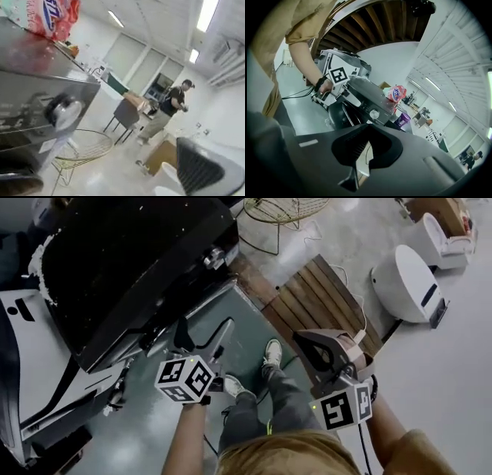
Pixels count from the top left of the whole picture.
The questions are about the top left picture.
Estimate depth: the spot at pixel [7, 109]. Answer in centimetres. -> Roughly 13.1 cm.
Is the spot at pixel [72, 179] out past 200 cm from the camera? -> No.
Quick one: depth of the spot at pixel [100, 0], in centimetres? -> Roughly 417.0 cm.
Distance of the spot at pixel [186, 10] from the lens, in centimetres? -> Roughly 248.5 cm.
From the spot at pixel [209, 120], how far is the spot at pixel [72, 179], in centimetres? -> Roughly 483.0 cm.
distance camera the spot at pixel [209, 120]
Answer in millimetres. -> Roughly 4719 mm.
